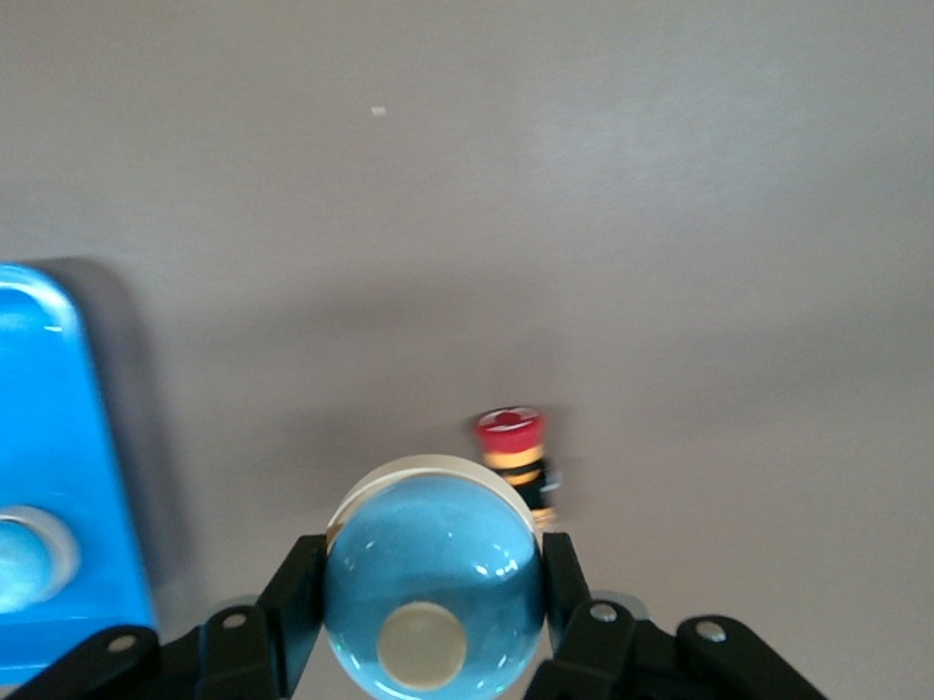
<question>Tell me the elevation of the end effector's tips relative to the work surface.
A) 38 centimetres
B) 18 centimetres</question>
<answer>B)</answer>
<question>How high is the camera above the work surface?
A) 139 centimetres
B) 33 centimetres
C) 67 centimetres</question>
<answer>B)</answer>
